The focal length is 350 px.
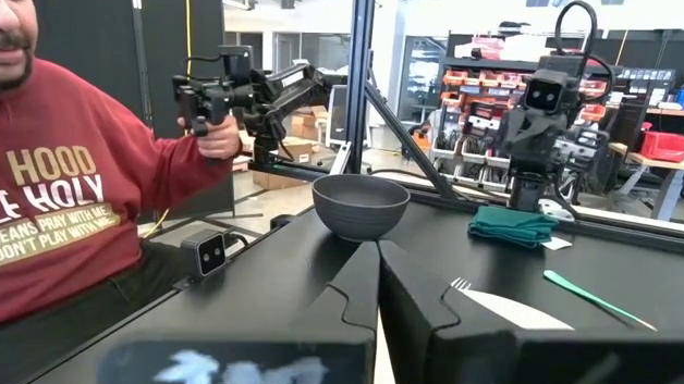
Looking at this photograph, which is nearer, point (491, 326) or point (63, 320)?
point (491, 326)

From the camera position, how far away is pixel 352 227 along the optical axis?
1.618 ft

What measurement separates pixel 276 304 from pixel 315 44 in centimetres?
508.5

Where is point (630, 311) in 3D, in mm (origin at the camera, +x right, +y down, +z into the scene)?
(339, 141, 405)

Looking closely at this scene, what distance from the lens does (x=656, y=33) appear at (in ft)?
10.70

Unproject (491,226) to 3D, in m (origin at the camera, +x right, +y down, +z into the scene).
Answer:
(0.247, 0.057, 0.573)

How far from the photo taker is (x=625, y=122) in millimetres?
2028

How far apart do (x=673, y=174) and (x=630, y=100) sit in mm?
490

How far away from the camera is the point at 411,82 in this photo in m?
4.76

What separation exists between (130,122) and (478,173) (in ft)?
6.30

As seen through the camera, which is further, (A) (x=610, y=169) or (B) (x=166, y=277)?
(A) (x=610, y=169)

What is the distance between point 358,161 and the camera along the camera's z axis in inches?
30.65

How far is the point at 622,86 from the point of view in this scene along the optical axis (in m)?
2.10

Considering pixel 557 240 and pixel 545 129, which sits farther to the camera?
pixel 557 240

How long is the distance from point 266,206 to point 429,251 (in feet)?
8.20

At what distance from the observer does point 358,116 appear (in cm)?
73.5

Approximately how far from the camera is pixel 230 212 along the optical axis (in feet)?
8.77

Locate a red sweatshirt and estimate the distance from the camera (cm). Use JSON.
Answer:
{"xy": [66, 215], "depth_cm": 54.9}
